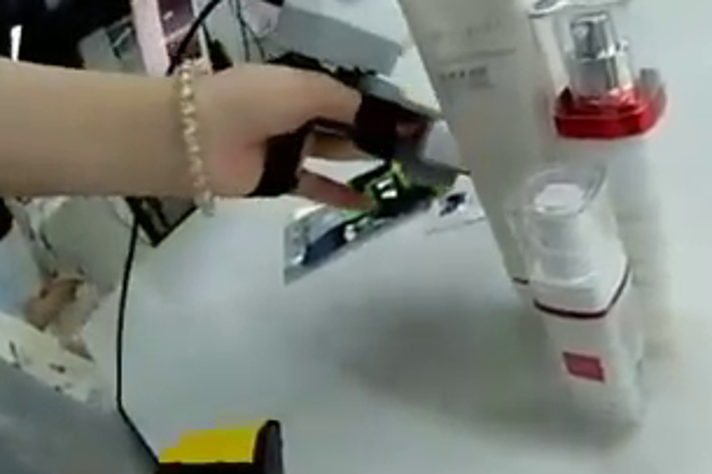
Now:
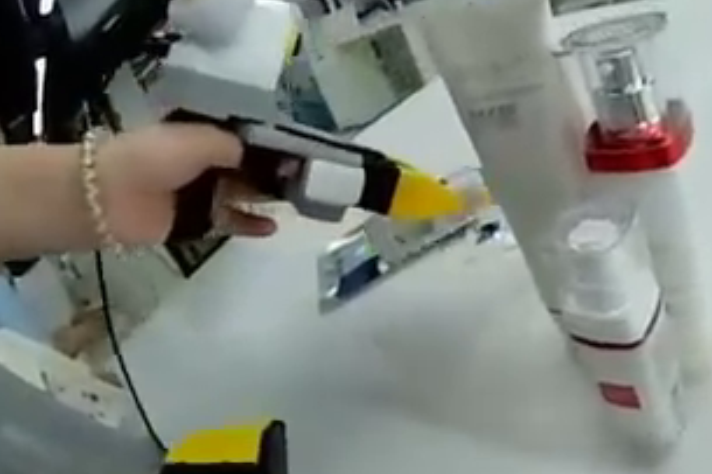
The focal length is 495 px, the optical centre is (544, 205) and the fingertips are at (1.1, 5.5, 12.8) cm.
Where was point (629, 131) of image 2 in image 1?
[600, 98]
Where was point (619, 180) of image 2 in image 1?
[589, 147]
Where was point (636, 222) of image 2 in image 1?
[604, 188]
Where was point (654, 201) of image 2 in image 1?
[624, 169]
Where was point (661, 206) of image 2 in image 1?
[631, 174]
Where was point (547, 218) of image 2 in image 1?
[514, 182]
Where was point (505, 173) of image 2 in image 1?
[474, 137]
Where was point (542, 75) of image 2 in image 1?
[515, 39]
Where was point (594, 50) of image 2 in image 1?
[568, 12]
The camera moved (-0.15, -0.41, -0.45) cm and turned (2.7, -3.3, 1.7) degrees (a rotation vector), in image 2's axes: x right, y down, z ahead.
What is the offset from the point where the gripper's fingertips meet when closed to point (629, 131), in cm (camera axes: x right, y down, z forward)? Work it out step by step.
In image 1: (600, 98)
Lens distortion: too large to triangulate
Depth: about 17.3 cm
Right of the camera = (x - centre x) * depth / focal length = (629 - 544) * 17.3 / 495 = 3.0 cm
Down from the camera = (y - centre y) * depth / focal length = (131 - 205) * 17.3 / 495 = -2.6 cm
From the fingertips = (right, down, depth) - fingertips = (3.0, -2.6, 17.3) - (1.1, 5.5, 12.8) = (1.9, -8.1, 4.5) cm
Is that point where the fingertips would close? no
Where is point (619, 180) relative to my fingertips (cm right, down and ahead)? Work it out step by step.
In image 1: (589, 147)
Lens distortion: small
With the camera's turn undone = (589, 147) rotated by (-2.7, 3.3, -1.7) degrees = (616, 168)
Parallax in y = 168 - 180 = -12 px
Pixels from centre = 168 - 205 = -37 px
Depth = (focal length * move down - pixels from centre * move ahead) / parallax = (495 * (-0.41) - (-37) * (-0.45)) / (-12) = (-202.95 - 16.65) / (-12) = -219.6 / (-12) = 18.3 cm
Right of the camera = (x - centre x) * depth / focal length = (619 - 544) * 18.3 / 495 = 2.8 cm
Down from the camera = (y - centre y) * depth / focal length = (180 - 205) * 18.3 / 495 = -0.9 cm
From the fingertips = (right, down, depth) - fingertips = (2.8, -0.9, 18.3) - (1.1, 5.5, 12.8) = (1.7, -6.4, 5.5) cm
Is that point where the fingertips would close? no
